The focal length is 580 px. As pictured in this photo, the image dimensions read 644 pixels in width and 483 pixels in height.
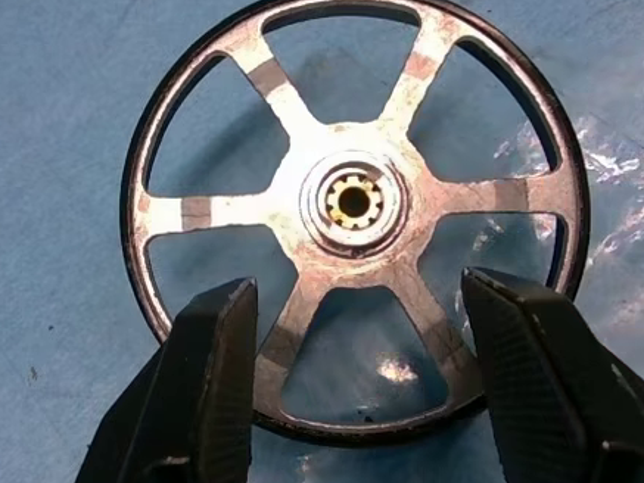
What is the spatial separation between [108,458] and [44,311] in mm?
89

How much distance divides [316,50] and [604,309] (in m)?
0.10

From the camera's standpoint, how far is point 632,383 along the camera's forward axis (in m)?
0.07

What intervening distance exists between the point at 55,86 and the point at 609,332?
15.8 cm

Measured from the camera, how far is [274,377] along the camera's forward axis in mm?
120

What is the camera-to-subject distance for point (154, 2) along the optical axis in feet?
0.55

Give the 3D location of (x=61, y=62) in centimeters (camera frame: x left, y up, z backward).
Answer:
(7.7, 5.3, -16.6)

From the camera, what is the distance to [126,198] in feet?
0.38

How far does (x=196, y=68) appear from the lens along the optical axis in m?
0.11

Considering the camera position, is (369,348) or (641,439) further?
(369,348)

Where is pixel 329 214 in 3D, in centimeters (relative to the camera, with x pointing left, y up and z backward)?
(-0.1, 0.5, -11.1)

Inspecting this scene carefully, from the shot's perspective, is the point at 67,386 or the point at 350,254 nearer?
the point at 350,254

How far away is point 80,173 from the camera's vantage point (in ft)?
0.50

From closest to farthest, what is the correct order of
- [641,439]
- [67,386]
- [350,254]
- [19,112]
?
[641,439] < [350,254] < [67,386] < [19,112]

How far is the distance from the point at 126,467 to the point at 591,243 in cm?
10.7

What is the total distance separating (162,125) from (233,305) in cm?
4.7

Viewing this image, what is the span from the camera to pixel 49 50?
16.8 cm

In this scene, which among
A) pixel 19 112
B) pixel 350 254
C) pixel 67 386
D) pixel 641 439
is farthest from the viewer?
pixel 19 112

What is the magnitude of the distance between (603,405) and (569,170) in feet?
0.20

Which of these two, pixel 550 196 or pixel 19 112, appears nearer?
pixel 550 196

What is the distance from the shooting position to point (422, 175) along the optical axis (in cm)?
11.4

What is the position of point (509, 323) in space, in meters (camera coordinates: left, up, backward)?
(-0.027, -0.012, -0.085)

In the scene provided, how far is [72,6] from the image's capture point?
17.2 cm
